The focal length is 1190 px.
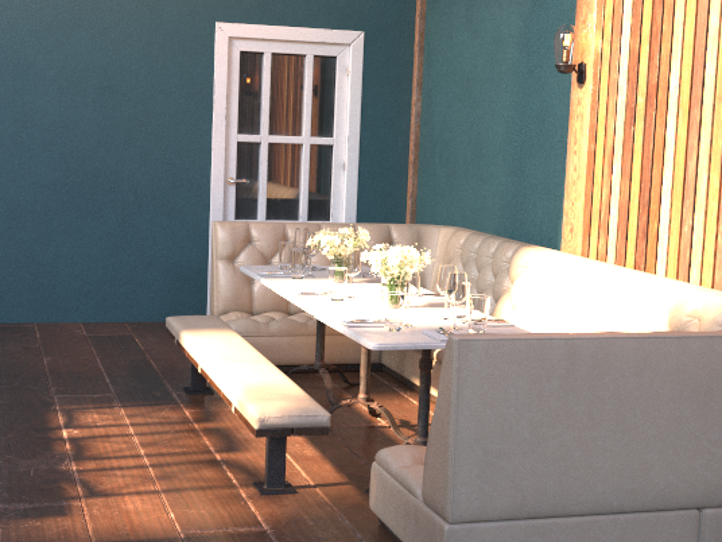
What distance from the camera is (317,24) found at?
29.1 ft

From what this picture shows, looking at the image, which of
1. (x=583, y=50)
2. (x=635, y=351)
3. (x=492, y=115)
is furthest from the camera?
(x=492, y=115)

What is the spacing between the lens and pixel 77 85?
8.40 meters

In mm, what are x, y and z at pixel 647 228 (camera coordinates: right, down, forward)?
(1425, -213, 5977)

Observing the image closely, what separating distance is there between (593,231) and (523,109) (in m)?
1.27

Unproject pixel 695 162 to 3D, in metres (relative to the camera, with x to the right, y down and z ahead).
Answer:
(1.55, -0.50, 5.57)

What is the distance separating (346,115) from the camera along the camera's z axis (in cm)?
907

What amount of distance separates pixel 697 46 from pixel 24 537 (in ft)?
12.0

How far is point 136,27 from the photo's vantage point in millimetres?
8480

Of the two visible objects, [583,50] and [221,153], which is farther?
[221,153]

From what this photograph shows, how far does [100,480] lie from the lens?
4.95 metres

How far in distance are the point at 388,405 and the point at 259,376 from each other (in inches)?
57.0

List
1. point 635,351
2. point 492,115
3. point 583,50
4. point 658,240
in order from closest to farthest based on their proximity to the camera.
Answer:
point 635,351
point 658,240
point 583,50
point 492,115

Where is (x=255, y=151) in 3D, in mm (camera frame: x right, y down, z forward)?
(-795, -896, 8920)

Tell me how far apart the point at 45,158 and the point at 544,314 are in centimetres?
393

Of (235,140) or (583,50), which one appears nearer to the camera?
(583,50)

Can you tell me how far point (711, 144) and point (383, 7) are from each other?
4083 millimetres

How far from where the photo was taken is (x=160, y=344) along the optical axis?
7.94m

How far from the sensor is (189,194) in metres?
8.75

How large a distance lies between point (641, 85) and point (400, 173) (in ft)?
11.2

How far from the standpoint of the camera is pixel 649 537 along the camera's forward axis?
4100mm

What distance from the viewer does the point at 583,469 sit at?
3.99m

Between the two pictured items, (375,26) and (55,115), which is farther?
(375,26)
